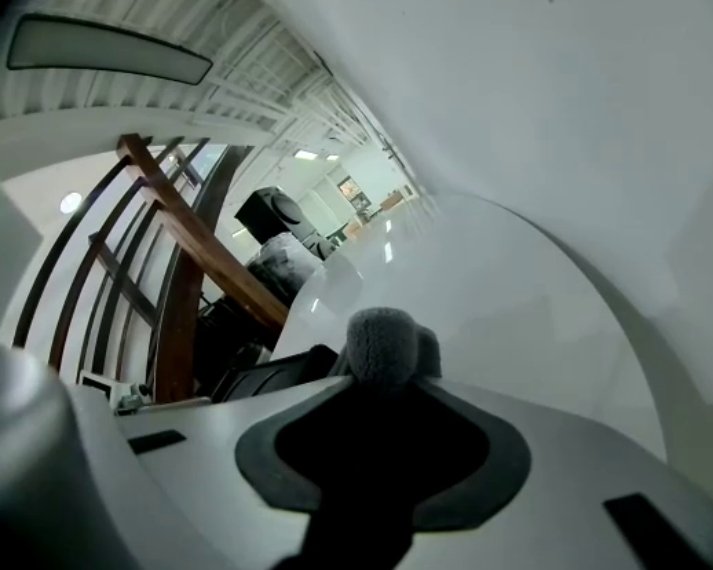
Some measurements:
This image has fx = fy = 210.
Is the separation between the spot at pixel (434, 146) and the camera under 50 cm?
yes
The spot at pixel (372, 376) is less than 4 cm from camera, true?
no
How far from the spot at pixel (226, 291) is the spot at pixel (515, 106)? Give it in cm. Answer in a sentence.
The 3D distance between the spot at pixel (515, 106) and the spot at pixel (226, 291) comes to 158.8 cm.
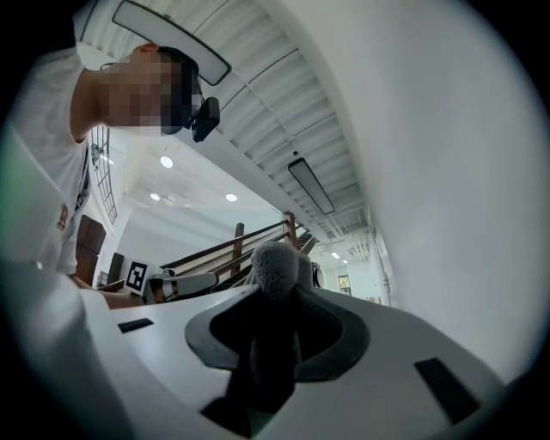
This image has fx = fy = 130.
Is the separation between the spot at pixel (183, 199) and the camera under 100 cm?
no
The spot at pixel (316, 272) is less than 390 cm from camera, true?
yes
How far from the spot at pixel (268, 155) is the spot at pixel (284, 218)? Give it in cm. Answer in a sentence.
The 3D distance between the spot at pixel (284, 218) and the spot at pixel (268, 155) comes to 114.5 cm.
